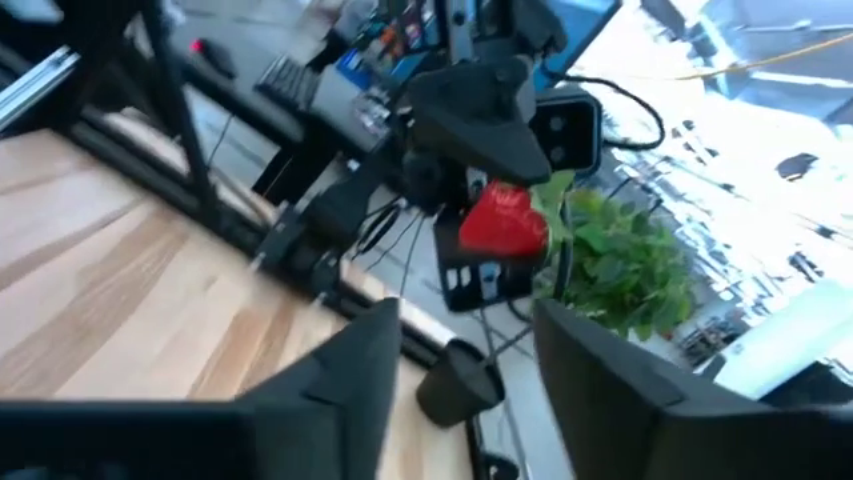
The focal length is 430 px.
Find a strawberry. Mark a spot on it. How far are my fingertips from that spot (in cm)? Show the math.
Where the fingertips would meet: at (469, 316), depth ≈ 10.9 cm
Strawberry: at (504, 222), depth ≈ 16.3 cm
Forward = object depth - fingertip depth = 16.3 - 10.9 = 5.4 cm
Right of the fingertips ≈ 1.8 cm
Down from the fingertips ≈ -2.6 cm
Straight-line distance = √(forward² + right² + down²) = √(5.4² + 1.8² + (-2.6)²) = 6.3 cm
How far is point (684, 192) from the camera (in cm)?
414.7
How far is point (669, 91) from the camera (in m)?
3.817
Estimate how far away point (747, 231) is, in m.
4.090
